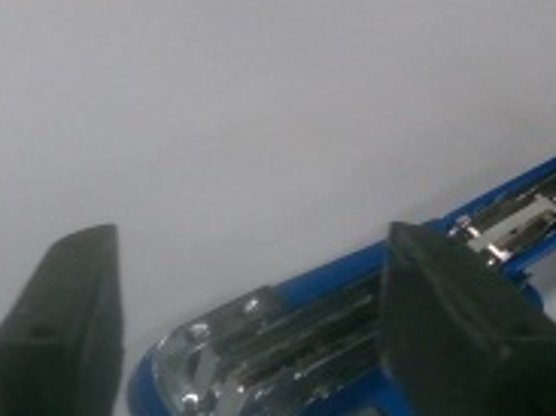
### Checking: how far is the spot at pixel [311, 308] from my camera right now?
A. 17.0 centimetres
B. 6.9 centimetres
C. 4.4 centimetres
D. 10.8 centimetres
A.

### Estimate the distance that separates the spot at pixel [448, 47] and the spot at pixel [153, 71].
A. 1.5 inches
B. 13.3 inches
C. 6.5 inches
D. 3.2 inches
C.

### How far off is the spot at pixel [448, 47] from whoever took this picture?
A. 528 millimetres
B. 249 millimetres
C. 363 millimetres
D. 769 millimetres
C.

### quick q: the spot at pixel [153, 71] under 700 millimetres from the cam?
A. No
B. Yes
B.

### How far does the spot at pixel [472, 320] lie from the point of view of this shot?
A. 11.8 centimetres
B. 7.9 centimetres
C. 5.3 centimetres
B.

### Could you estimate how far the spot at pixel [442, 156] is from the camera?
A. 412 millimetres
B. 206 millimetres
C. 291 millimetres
C.

